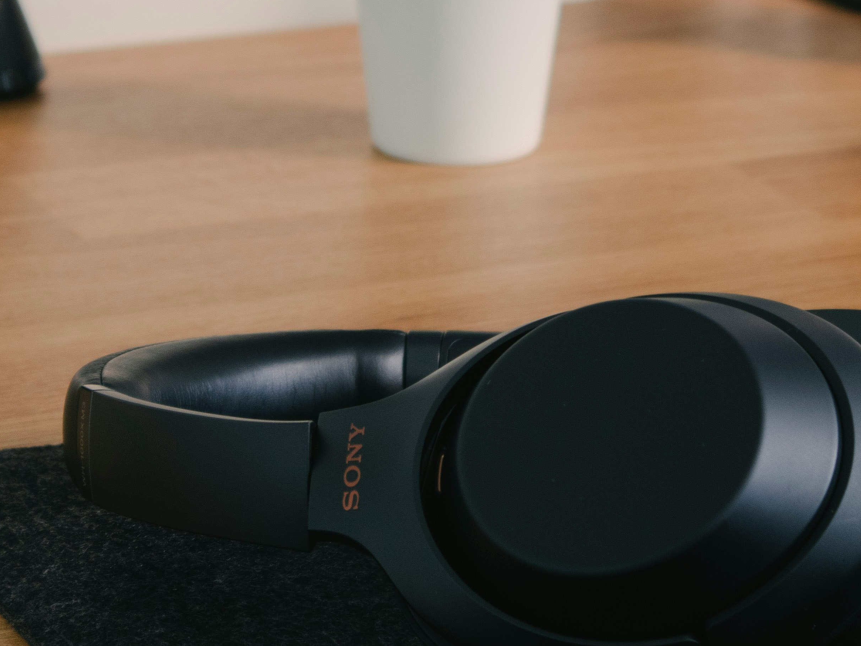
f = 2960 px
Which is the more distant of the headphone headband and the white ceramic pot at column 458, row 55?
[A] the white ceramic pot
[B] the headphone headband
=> A
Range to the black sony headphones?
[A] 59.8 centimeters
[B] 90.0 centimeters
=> A
